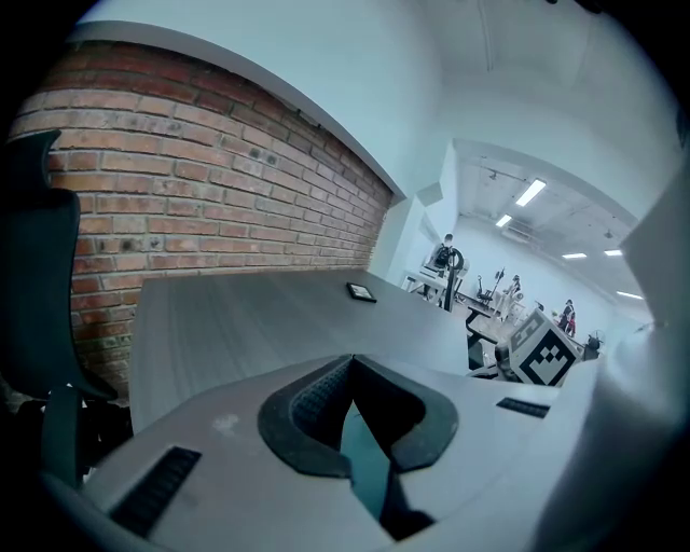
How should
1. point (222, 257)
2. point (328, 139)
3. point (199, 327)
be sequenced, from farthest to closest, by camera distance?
point (328, 139), point (222, 257), point (199, 327)

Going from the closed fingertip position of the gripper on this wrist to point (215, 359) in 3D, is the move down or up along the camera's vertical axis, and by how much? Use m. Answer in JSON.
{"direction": "down", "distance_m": 0.095}

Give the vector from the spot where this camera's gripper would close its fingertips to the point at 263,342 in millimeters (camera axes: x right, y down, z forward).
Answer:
(-186, 88, 199)

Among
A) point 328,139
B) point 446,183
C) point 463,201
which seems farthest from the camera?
point 463,201

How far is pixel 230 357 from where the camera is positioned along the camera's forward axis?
242 mm

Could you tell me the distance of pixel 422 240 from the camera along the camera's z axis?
2.62m

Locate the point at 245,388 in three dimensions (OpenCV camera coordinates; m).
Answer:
(-0.048, 0.054, 0.061)

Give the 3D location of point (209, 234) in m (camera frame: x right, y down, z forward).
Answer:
(-0.476, -0.143, 0.456)

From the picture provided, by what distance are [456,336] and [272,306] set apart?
727 millimetres

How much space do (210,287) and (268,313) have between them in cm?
21.0

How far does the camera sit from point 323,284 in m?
0.72

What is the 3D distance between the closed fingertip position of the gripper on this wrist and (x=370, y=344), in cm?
34.0

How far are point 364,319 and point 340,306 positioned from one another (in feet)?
0.33

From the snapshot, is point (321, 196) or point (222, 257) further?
point (321, 196)

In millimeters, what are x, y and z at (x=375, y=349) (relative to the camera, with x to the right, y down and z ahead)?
(74, 196, 404)

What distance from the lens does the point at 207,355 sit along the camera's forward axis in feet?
0.73

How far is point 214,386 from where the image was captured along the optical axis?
7.09 inches

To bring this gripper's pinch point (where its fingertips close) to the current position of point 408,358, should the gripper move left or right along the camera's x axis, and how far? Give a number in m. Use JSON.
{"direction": "right", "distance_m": 0.157}

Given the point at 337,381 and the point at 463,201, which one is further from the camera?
the point at 463,201

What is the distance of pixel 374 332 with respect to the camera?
480mm

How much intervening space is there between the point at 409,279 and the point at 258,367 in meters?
2.05

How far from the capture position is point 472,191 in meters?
3.33

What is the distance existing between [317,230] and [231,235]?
43.4 centimetres

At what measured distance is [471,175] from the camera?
2657 millimetres

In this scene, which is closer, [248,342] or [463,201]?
[248,342]

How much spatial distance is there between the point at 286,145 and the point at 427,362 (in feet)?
2.96

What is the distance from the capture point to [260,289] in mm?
501
